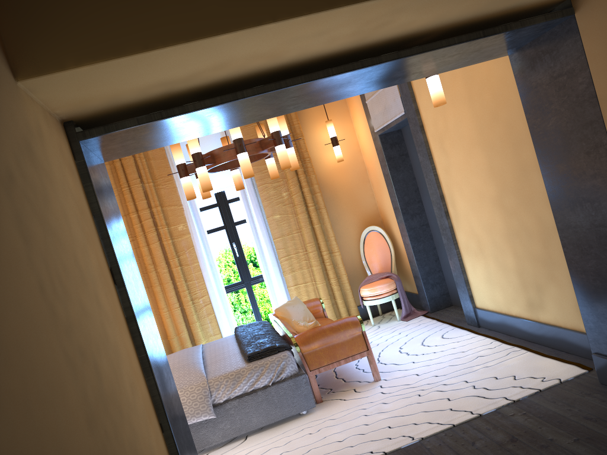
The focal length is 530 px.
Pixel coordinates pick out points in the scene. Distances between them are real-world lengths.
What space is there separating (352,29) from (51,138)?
1.22m

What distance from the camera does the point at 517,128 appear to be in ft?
12.1

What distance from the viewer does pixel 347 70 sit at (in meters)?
2.40

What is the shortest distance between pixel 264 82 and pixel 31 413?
187 cm

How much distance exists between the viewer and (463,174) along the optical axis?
4561mm

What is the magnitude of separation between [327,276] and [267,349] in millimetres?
2470

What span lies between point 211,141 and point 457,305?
143 inches

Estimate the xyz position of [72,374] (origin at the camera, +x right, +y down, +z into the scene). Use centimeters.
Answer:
(-57, 33, 128)

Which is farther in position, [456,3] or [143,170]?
[143,170]

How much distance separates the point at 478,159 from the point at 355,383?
7.05ft

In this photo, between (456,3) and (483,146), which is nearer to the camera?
(456,3)

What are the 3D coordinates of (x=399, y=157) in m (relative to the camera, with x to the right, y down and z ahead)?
(1.11, -0.94, 6.09)

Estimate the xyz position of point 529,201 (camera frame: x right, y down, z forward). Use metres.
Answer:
(1.63, -0.27, 3.80)

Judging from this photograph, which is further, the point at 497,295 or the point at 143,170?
the point at 143,170

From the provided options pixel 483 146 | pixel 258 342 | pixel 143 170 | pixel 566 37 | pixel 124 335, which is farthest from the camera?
pixel 143 170

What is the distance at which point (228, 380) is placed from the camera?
4077 mm

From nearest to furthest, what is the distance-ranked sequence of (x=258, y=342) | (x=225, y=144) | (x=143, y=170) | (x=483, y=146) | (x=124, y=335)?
(x=124, y=335) < (x=483, y=146) < (x=258, y=342) < (x=225, y=144) < (x=143, y=170)

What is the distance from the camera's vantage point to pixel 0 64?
1515 millimetres

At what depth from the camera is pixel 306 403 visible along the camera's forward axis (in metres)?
4.16

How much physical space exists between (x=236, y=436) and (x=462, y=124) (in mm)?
3090

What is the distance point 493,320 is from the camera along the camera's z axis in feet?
15.7

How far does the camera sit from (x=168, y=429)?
2.23 m

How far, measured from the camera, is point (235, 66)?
6.96ft
